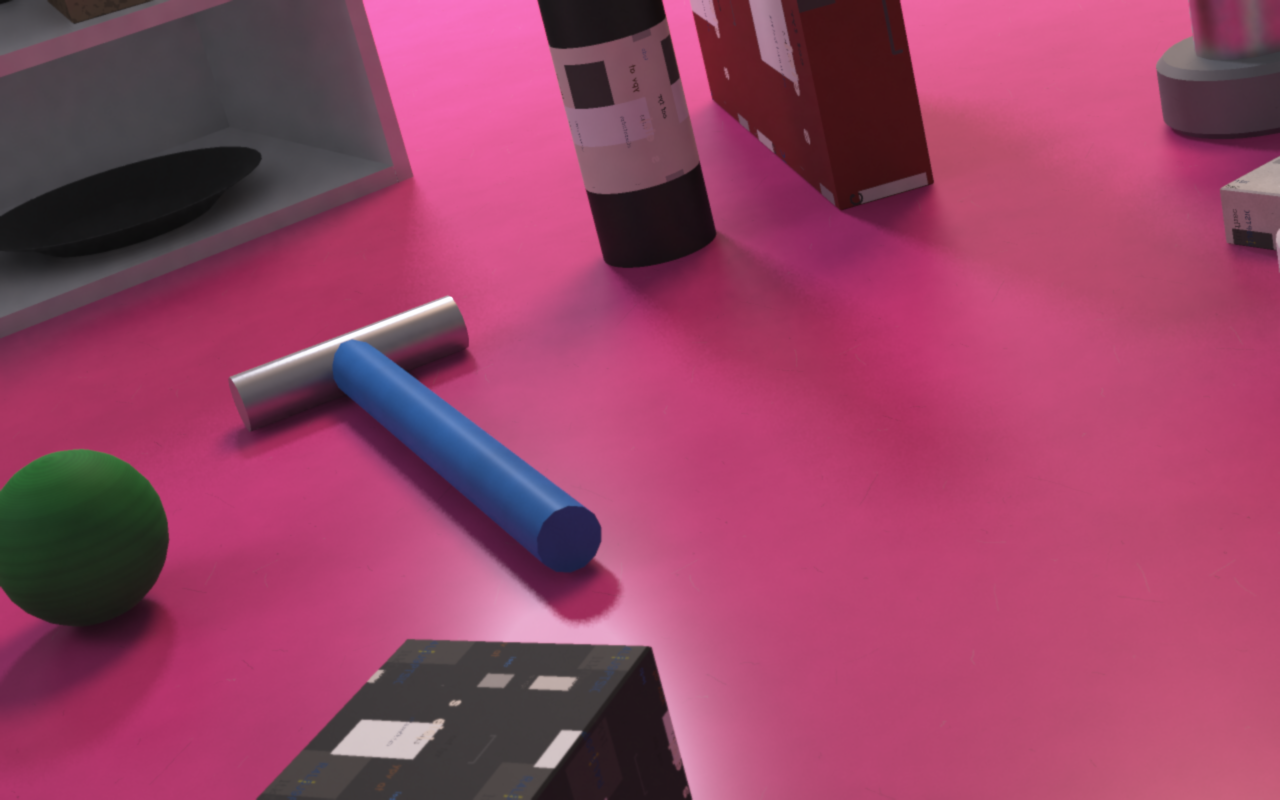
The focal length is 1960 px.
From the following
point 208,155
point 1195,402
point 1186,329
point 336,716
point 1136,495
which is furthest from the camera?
point 208,155

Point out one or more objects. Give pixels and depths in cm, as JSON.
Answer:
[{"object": "plate", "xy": [125, 203], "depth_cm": 132.3}, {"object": "ball", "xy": [80, 537], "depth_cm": 71.0}]

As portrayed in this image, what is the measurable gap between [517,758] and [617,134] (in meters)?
0.545

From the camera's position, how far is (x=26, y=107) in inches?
55.59

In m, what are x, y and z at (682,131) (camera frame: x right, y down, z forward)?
(0.021, -0.133, 0.975)

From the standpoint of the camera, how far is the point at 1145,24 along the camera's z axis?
3.900ft

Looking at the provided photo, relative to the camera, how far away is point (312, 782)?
473 mm

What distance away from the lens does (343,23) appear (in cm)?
123.6

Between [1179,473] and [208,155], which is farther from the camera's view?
[208,155]

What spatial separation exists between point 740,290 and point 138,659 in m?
0.344

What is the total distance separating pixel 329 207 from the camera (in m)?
1.242

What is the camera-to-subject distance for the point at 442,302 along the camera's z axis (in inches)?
36.45

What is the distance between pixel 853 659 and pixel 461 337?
377mm

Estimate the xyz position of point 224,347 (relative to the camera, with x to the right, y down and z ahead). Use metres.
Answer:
(-0.218, -0.028, 1.029)

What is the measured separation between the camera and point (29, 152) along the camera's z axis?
142.0cm

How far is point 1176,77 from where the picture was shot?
0.962 metres

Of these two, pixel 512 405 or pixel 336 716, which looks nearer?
pixel 336 716

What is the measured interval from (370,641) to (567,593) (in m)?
0.071
